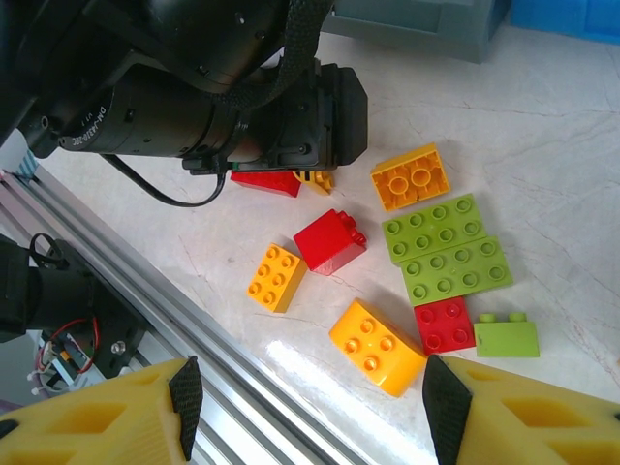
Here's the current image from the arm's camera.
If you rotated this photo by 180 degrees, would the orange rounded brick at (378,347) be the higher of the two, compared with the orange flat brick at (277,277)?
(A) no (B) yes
B
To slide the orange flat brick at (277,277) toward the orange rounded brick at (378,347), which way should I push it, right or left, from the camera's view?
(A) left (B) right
B
